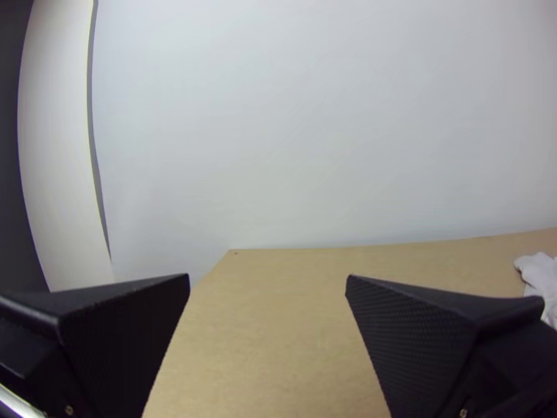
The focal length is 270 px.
> Find the depth of the point at (97,118). [centimetres] Format: JSON
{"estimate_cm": 59.9}
> Find the depth of the point at (312,78). [centimetres] Format: JSON
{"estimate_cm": 50.4}
> Find the depth of the point at (184,144). [centimetres] Format: JSON
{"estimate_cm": 57.1}
> Find the depth of the point at (114,83). [centimetres] Format: JSON
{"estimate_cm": 56.9}
> Find the depth of the point at (112,239). [centimetres] Format: JSON
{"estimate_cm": 66.5}
